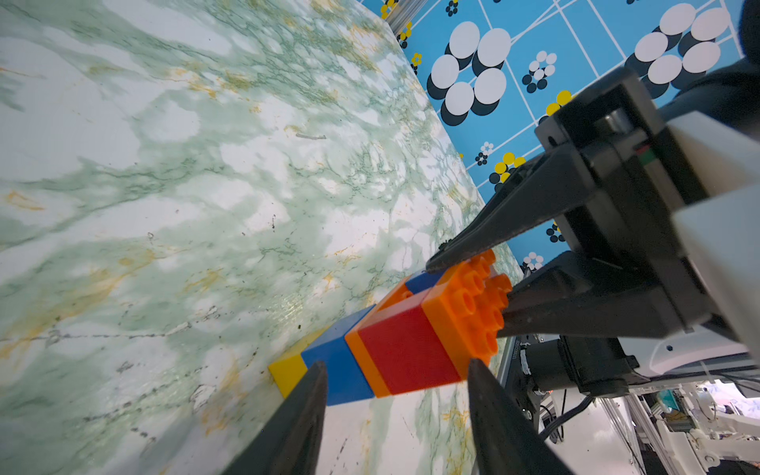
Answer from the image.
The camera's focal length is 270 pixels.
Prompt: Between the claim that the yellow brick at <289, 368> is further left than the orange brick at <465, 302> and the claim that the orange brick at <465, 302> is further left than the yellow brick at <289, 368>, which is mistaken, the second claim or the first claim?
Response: the second claim

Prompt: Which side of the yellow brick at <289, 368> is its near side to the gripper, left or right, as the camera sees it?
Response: right

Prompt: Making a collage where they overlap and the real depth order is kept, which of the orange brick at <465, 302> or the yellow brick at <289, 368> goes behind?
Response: the yellow brick

